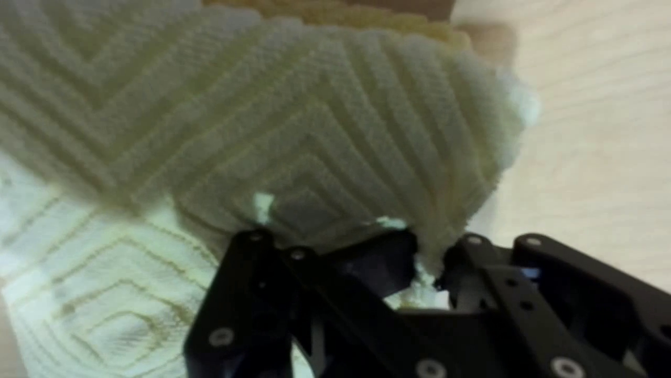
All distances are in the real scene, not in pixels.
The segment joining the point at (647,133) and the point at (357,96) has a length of 13.0 cm.
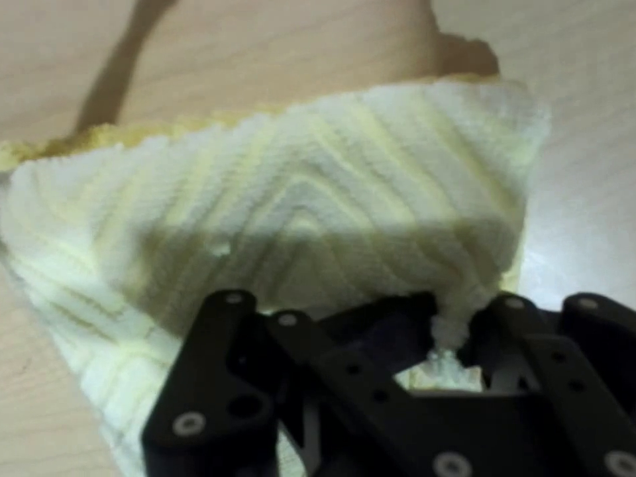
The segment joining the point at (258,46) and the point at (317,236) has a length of 6.3 cm.
